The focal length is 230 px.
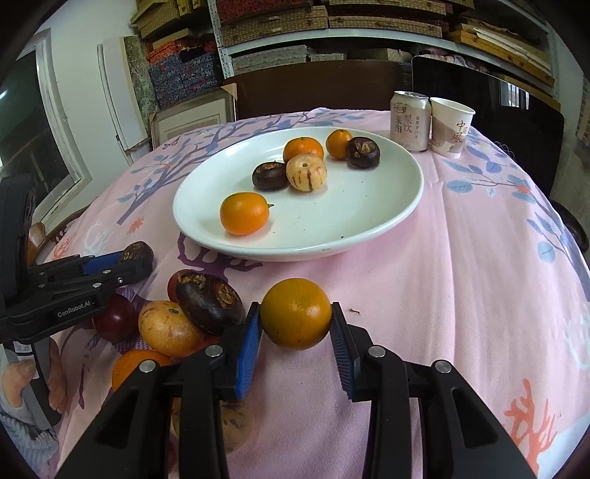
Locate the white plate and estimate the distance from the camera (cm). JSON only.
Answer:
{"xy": [368, 206], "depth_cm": 20.1}

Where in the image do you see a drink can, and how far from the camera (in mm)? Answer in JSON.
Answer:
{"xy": [410, 121], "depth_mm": 258}

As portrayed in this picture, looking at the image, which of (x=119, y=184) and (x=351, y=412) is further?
(x=119, y=184)

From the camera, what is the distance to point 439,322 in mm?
121

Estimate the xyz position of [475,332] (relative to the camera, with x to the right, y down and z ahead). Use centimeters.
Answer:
(11.7, 5.3, 10.8)

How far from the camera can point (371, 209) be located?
195 millimetres

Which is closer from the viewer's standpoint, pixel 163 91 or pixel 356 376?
pixel 356 376

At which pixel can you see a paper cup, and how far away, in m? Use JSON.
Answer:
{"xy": [450, 127], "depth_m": 0.232}

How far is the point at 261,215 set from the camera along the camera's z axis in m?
0.18

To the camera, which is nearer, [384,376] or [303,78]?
[384,376]

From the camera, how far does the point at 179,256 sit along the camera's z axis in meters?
0.20

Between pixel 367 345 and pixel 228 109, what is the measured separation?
4.083 ft

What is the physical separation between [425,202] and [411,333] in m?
0.14

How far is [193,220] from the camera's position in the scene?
19.5 centimetres

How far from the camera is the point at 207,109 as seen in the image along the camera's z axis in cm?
99.7

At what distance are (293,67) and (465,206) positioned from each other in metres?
1.07

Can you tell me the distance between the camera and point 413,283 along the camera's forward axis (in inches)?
5.73

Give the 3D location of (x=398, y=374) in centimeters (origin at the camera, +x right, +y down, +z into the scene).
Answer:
(3.4, 4.1, 6.1)

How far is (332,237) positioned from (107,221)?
1.212 ft

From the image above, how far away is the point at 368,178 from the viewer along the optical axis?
0.23 metres

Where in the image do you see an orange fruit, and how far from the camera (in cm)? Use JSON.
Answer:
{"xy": [296, 313], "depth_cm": 10.2}
